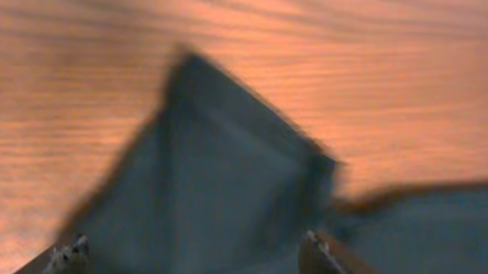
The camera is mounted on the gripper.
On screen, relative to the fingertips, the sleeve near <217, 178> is higher.
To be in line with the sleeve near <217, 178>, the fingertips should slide 0.5 inches right.
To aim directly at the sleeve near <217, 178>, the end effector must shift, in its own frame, down.
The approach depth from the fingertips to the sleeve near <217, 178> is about 5.3 inches.
